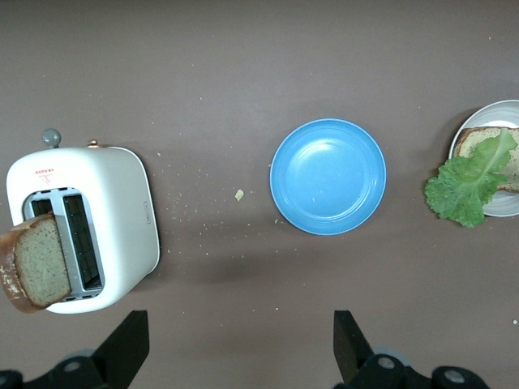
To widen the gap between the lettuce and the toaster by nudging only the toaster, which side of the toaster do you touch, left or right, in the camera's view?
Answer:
right
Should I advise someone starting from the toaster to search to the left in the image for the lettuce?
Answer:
no
